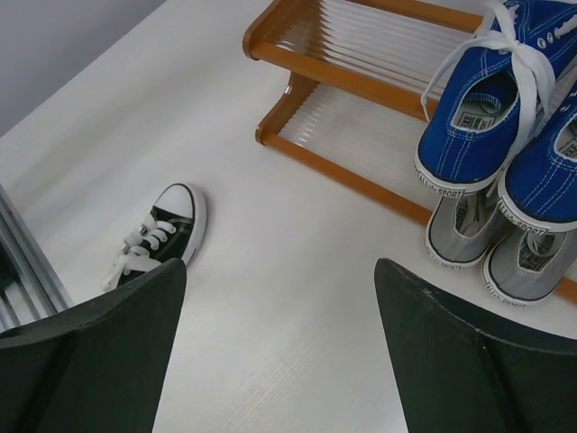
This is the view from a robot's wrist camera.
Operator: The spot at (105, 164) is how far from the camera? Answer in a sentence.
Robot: In this image, the depth of the spot at (105, 164) is roughly 24.9 in.
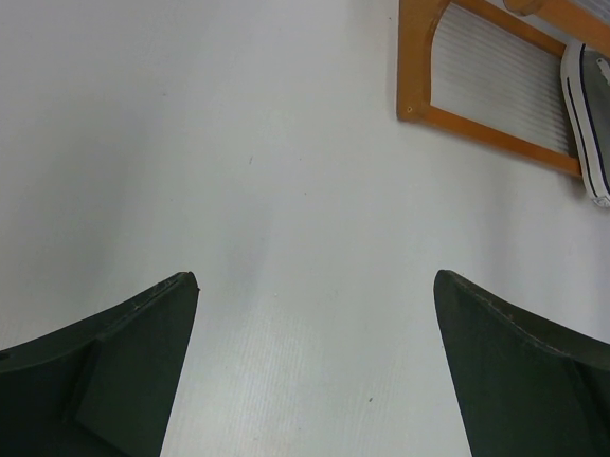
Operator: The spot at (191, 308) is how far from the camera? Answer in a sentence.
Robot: In this image, the depth of the spot at (191, 308) is roughly 5.7 in.
